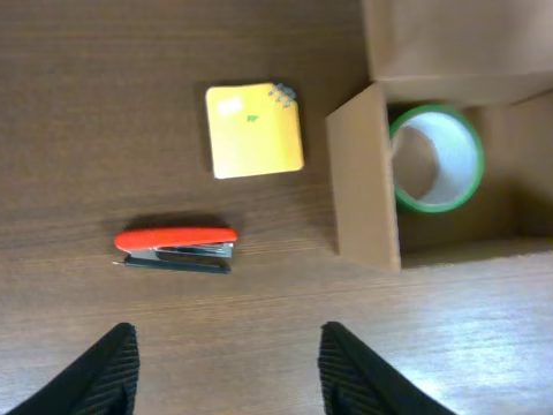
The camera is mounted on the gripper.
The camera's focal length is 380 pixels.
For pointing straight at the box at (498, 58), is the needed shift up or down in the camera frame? up
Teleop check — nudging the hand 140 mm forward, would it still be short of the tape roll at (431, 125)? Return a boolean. true
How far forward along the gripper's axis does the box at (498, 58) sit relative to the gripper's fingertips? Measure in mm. ~213 mm
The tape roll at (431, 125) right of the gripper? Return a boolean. true
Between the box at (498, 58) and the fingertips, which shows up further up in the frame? the box at (498, 58)
